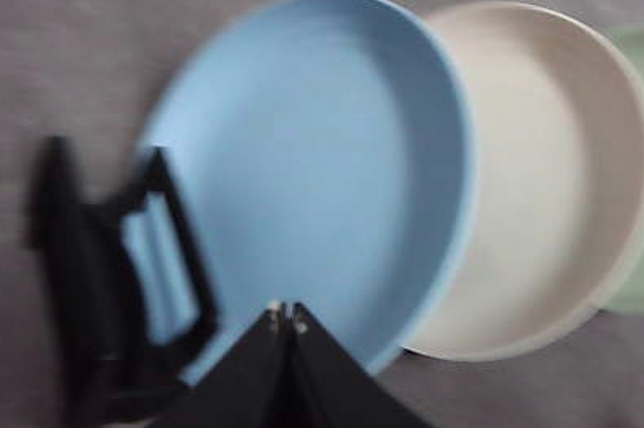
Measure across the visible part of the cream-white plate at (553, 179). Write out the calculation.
Physical size ≈ 18.3 cm
Edge pixels: (528, 350), (548, 10)
Size in the image = sqrt((548 - 528)^2 + (350 - 10)^2) = 341 px
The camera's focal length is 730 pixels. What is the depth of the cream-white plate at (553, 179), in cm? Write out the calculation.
Distance = focal length * physical size / size in the image = 730 * 18.3 / 341 = 39.2 cm
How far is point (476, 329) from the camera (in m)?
0.390
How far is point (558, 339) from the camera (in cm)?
50.3
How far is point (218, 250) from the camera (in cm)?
38.9
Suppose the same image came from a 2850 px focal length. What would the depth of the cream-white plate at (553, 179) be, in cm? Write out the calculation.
Distance = focal length * physical size / size in the image = 2850 * 18.3 / 341 = 152.9 cm
